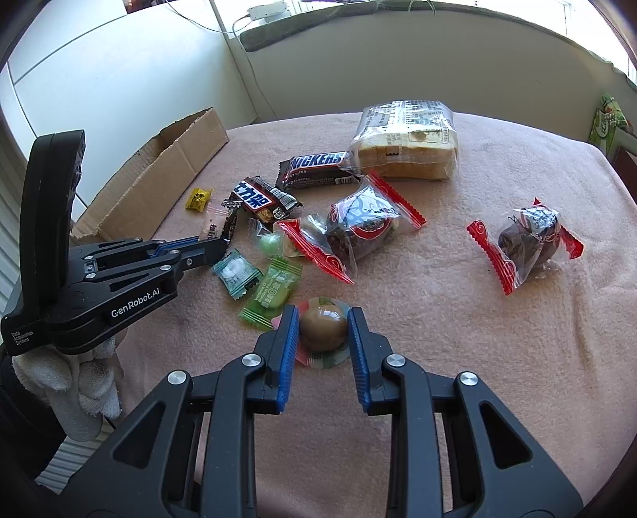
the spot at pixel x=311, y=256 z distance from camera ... 5.4 in
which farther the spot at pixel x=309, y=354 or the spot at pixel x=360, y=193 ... the spot at pixel x=360, y=193
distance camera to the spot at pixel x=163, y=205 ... 9.6 in
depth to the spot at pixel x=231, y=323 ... 5.9 in
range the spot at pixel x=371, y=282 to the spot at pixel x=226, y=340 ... 3.9 in
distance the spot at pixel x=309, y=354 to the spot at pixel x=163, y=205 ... 9.6 in
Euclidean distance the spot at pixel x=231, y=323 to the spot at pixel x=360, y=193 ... 4.7 in
